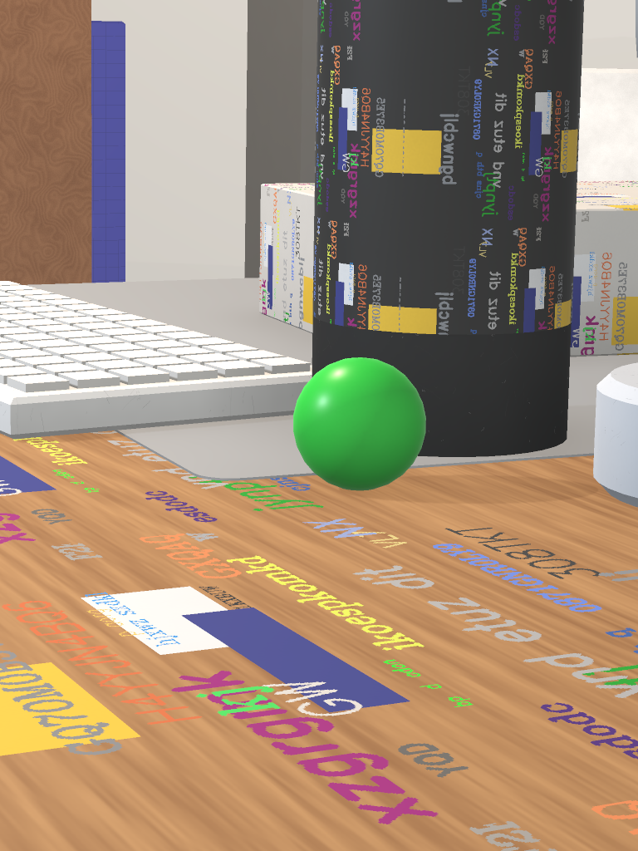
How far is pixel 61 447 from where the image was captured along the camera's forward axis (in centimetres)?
69.3

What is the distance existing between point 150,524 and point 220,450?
0.107 metres

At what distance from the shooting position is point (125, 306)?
1051 millimetres

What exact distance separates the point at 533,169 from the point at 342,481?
0.127 metres

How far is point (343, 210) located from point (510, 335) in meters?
0.068

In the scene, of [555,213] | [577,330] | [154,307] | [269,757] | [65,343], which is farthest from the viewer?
[154,307]

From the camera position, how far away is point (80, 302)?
3.043 feet

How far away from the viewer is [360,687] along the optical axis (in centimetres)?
44.2

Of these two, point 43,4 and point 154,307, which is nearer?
point 154,307

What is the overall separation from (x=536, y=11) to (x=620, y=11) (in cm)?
354.1

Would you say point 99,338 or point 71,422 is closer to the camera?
point 71,422

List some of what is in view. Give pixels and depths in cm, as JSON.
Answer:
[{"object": "ball", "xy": [359, 424], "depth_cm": 61.3}]

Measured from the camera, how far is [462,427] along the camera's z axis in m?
0.683

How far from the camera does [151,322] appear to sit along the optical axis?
2.836 ft

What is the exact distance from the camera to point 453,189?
668 mm

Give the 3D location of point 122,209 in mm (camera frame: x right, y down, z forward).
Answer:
(-323, -356, 3477)

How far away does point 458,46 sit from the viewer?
0.660m

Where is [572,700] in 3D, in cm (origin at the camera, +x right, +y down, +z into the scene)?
(5.2, 5.7, 43.6)
